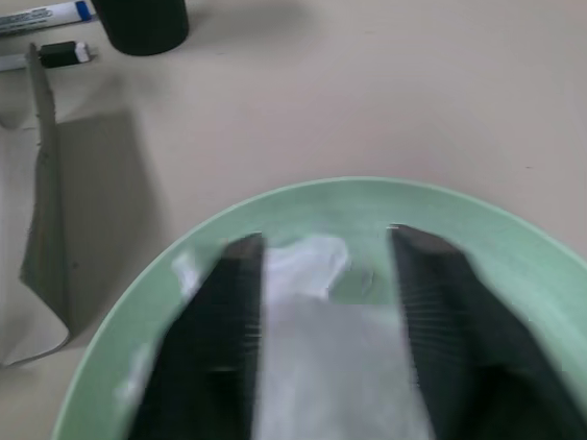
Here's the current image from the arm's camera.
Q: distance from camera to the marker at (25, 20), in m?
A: ~0.29 m
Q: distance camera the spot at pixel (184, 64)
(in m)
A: ~0.28 m
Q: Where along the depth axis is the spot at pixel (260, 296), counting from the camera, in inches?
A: ~3 in
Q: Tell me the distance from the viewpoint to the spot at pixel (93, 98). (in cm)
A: ~26 cm
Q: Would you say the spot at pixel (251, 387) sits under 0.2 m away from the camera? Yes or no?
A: yes
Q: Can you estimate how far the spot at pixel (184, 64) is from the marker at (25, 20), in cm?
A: ~13 cm
